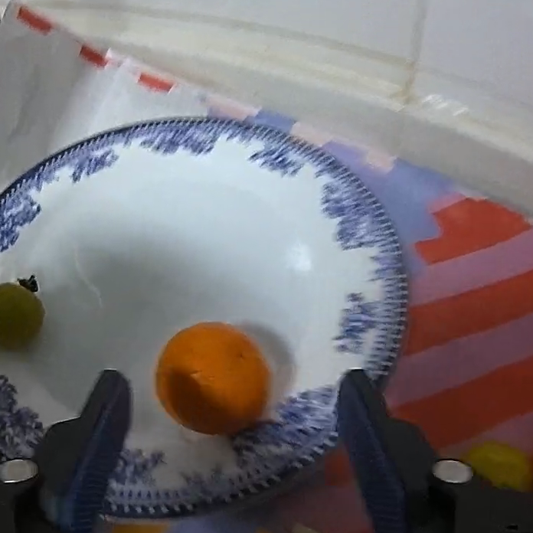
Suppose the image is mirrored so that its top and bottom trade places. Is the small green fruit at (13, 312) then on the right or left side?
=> left
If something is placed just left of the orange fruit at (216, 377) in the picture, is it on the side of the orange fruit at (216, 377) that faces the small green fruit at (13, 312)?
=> yes
